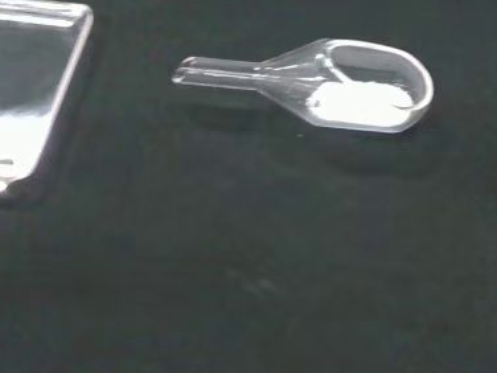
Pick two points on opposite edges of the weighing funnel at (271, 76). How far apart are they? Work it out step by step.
Physical span ≈ 11.1 cm
Opposite edges: (177, 68), (432, 92)
Apparent span = √((432 − 177)² + (92 − 68)²) = 256 px
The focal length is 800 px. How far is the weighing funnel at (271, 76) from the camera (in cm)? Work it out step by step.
Distance = focal length × physical span / apparent span = 800 × 11.1 / 256 = 34.7 cm
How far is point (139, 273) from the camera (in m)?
0.299
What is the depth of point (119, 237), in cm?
30.8
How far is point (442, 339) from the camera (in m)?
0.284
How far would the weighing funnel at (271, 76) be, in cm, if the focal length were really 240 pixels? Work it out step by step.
Distance = focal length × physical span / apparent span = 240 × 11.1 / 256 = 10.4 cm
